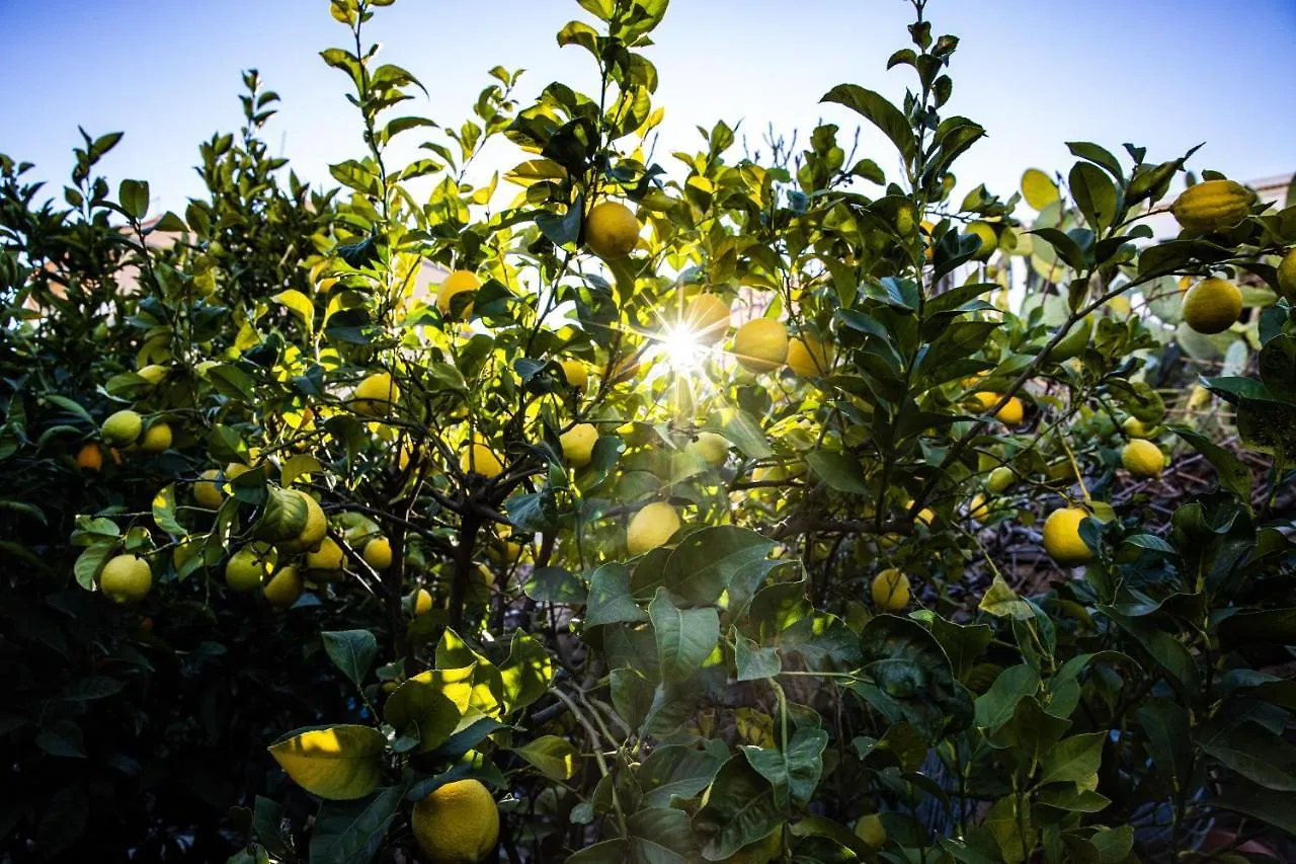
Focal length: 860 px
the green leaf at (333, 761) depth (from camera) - 61.8 cm.
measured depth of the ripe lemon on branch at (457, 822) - 65.0 cm.
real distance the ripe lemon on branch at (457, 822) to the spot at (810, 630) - 31.0 cm.
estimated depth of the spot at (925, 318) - 77.8 cm.
